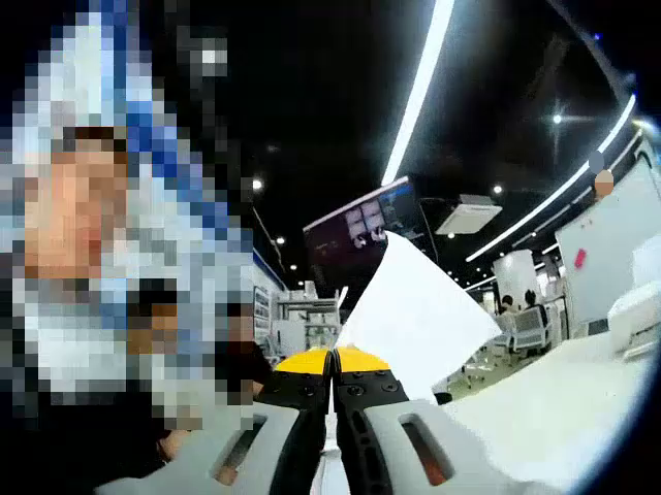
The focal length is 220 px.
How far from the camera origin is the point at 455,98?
4.913 ft

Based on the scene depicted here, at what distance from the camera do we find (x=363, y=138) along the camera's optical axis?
7.132 feet

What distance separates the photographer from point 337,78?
1514 mm

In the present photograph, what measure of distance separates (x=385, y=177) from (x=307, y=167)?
1002mm

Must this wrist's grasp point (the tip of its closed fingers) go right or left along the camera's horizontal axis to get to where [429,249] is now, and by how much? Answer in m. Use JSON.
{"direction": "right", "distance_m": 0.340}

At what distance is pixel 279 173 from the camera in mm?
2668

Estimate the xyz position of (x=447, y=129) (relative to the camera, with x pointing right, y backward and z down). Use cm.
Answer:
(128.4, -187.3, -134.0)

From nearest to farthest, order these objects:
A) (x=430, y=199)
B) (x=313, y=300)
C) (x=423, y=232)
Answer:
1. (x=423, y=232)
2. (x=430, y=199)
3. (x=313, y=300)

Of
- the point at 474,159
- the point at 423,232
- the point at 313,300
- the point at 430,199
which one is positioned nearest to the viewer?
the point at 423,232

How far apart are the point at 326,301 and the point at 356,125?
3.67 m

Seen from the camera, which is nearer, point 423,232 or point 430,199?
point 423,232

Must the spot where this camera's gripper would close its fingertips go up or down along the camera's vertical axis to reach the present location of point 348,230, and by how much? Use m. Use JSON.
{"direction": "up", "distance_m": 0.142}

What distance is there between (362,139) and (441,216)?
1.77 m

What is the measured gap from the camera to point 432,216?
3.21 metres

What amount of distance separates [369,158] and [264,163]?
1.29 metres

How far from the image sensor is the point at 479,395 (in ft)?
1.50

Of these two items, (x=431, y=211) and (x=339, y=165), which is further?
(x=431, y=211)

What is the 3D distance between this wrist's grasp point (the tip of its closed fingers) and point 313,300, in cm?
474.3

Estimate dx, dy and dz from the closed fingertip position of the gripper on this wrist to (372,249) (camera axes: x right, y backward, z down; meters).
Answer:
(0.154, -0.738, -0.061)

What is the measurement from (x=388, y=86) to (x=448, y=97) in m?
0.63

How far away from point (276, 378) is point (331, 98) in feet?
7.34

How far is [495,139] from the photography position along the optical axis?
182.4 centimetres

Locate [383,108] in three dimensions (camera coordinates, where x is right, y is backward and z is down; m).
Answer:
(0.523, -1.792, -1.420)

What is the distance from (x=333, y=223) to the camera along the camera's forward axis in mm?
993

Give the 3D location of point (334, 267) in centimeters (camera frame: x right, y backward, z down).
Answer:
(1.2, -99.1, 7.8)

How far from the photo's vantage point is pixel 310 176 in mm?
2735

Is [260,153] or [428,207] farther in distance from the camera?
[428,207]
